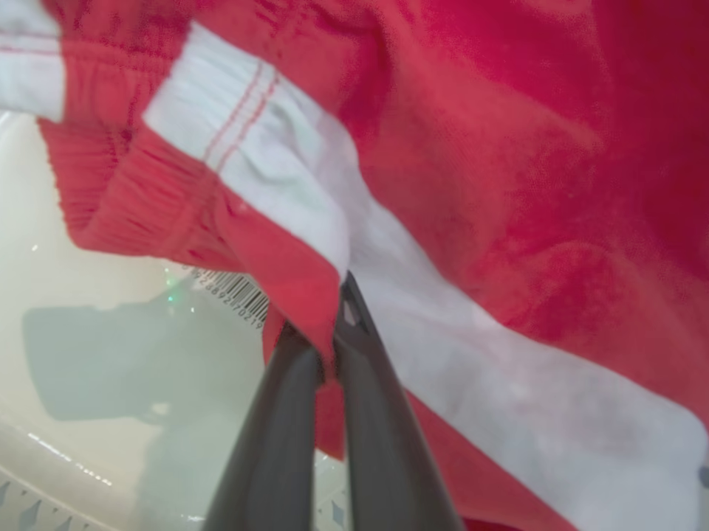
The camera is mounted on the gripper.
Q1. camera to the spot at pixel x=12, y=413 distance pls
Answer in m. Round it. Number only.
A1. 0.13

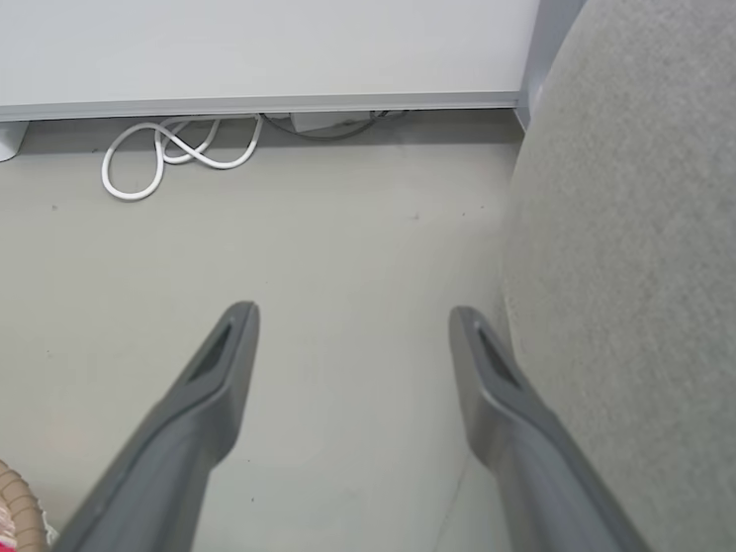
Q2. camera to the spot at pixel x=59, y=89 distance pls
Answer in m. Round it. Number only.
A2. 0.56

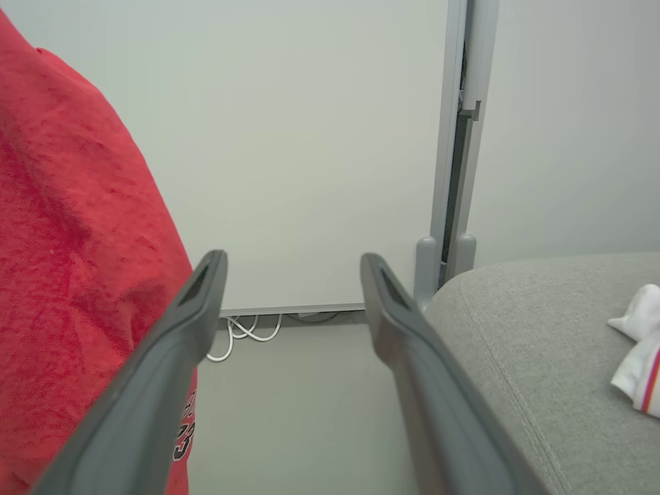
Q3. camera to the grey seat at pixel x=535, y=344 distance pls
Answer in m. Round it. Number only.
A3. 0.31

